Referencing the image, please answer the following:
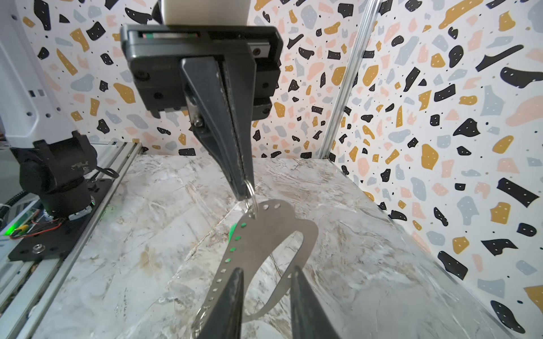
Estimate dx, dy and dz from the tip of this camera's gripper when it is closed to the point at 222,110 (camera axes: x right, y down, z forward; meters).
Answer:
(-0.025, -0.082, 0.017)

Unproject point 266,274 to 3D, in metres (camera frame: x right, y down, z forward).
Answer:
(0.000, 0.181, 0.345)

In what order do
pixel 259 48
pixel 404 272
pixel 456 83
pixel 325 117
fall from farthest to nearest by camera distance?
pixel 325 117, pixel 456 83, pixel 404 272, pixel 259 48

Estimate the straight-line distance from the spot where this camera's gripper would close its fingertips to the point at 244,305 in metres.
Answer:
0.26

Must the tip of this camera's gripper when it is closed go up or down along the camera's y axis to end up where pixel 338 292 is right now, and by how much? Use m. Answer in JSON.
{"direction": "down", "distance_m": 0.160}

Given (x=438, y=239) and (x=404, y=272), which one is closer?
(x=404, y=272)

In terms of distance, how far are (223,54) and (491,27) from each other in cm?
59.1

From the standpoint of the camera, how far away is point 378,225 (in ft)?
1.69

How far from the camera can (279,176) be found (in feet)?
2.07

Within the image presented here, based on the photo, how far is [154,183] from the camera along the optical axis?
0.49m

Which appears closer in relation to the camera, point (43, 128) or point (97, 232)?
point (43, 128)

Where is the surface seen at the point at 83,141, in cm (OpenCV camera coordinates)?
(-31.2, -4.2, 32.4)

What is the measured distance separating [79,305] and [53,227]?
0.16 metres

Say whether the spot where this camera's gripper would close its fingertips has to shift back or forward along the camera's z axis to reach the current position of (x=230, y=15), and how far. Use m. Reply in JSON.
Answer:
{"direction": "forward", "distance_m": 0.031}

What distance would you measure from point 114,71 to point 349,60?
0.77m

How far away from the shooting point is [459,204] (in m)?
0.43

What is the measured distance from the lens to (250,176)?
0.11 m

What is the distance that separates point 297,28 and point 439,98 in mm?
447

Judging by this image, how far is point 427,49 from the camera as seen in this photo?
49.4 cm

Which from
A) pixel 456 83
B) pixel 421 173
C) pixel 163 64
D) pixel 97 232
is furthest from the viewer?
pixel 421 173

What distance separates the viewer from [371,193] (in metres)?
0.65

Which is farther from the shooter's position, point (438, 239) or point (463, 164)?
point (438, 239)

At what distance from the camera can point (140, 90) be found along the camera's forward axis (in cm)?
11.9

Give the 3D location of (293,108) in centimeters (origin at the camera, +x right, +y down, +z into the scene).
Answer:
(10.4, -21.6, 74.5)

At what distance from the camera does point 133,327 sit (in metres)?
0.25

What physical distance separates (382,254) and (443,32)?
522mm

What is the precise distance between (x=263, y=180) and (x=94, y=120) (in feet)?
1.81
